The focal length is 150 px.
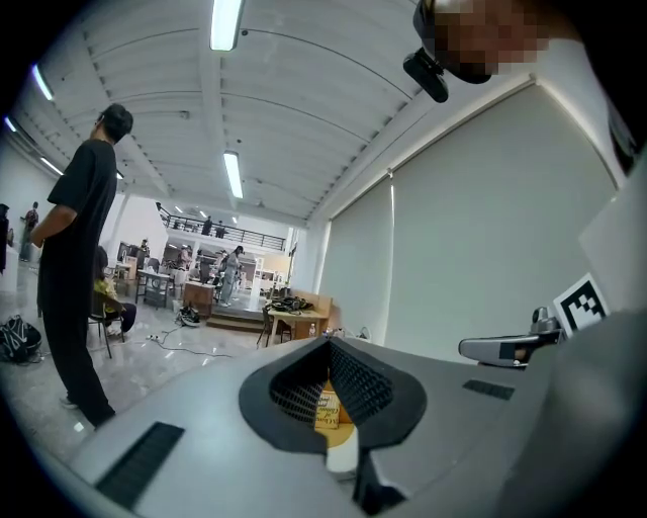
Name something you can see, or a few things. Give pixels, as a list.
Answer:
- book [324, 410]

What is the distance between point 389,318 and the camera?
1302 millimetres

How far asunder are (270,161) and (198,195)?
8.032 feet

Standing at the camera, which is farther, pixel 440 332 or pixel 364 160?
pixel 364 160

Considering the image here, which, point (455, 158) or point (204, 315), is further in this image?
point (204, 315)

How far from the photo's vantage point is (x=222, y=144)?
1.572m

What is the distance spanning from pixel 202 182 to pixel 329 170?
2.685m

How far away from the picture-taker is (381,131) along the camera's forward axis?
135.0cm

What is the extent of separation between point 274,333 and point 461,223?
2.144 m

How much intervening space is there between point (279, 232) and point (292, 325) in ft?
10.757

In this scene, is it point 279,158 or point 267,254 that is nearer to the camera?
point 279,158

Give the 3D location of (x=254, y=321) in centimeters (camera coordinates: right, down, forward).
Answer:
(-158.2, 135.3, 307.7)

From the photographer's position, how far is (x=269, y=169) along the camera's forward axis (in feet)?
7.193

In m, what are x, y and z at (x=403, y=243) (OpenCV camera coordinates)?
(0.719, -0.155, 1.322)

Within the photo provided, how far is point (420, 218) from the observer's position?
1189 mm

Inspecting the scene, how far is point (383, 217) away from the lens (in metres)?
1.642

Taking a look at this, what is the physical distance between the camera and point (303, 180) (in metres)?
2.426

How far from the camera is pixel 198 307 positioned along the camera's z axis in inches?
106.35
